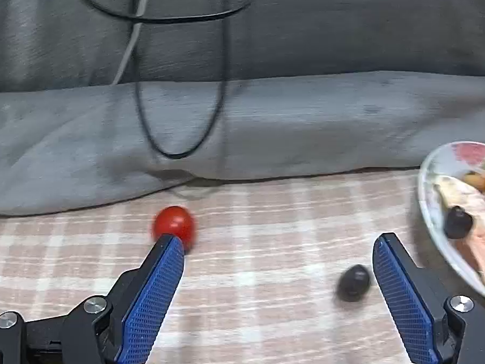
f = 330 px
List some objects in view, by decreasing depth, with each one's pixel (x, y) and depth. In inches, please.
black olive: [458, 223]; 8.2 in
red cherry tomato: [176, 220]; 8.2 in
black olive: [353, 284]; 7.6 in

